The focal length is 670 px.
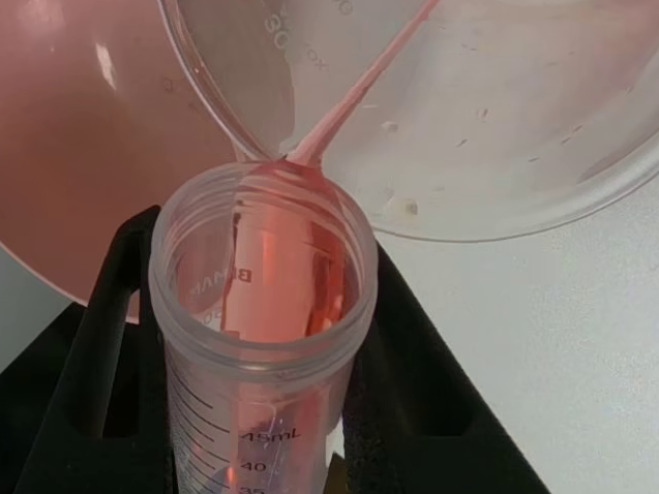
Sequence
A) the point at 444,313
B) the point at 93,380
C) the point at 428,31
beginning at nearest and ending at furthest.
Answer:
the point at 93,380 → the point at 428,31 → the point at 444,313

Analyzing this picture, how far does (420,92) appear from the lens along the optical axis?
224mm

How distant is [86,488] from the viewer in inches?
2.63

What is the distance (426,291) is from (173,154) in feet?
0.378

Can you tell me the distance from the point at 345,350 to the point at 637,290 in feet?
0.562

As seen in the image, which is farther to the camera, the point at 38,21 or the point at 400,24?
the point at 38,21

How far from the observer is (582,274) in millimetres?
242

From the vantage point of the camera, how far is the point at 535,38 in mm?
199

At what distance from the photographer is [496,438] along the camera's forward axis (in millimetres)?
80

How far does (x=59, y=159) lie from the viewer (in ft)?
0.858

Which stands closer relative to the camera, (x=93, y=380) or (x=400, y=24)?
(x=93, y=380)

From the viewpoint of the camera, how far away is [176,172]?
0.266 meters

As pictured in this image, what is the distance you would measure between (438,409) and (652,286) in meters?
0.171

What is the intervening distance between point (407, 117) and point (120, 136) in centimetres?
11.7

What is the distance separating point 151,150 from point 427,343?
20.0cm

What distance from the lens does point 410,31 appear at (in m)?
0.209

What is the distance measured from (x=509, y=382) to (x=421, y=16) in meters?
0.155

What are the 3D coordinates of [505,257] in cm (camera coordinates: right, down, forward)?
(6.0, 0.4, 25.2)

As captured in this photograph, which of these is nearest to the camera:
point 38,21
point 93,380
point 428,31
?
point 93,380

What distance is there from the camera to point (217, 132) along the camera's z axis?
9.83 inches

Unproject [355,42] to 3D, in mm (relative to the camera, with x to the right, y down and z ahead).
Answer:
(7, -66, 221)

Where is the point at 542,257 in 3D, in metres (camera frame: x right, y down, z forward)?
(0.070, 0.004, 0.245)
